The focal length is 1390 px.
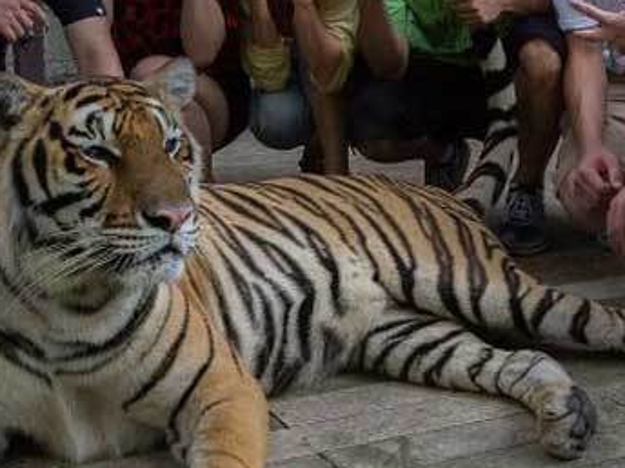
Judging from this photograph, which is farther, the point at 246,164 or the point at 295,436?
the point at 246,164

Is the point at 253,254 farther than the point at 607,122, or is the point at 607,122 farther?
the point at 607,122

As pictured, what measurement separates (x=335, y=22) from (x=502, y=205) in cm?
74

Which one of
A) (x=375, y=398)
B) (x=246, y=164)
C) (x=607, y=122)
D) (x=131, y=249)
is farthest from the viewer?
(x=246, y=164)

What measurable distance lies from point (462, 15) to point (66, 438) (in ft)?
6.16

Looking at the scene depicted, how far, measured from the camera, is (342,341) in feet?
10.3

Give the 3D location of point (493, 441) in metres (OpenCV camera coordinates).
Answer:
(0.36, 0.41, 2.78)

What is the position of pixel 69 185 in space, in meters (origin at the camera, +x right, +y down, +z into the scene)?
(-0.43, -0.09, 2.45)

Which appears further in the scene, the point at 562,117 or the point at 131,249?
the point at 562,117

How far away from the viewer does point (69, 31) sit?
3.76 metres

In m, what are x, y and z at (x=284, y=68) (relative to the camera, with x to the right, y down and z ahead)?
(-0.09, -0.51, 4.25)

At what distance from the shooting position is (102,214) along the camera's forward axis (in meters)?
2.42

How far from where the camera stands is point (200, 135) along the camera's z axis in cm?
418

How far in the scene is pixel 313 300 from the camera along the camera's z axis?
3111mm

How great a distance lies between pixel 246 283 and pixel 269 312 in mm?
82

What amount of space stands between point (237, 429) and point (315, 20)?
1.71 metres

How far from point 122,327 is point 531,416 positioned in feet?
2.88

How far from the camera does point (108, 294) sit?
2567 mm

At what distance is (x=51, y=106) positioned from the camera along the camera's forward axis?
2553 mm

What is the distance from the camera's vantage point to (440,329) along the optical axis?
124 inches

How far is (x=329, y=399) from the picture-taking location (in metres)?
3.03

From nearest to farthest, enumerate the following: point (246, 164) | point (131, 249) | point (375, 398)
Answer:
point (131, 249), point (375, 398), point (246, 164)

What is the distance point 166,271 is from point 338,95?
182 cm
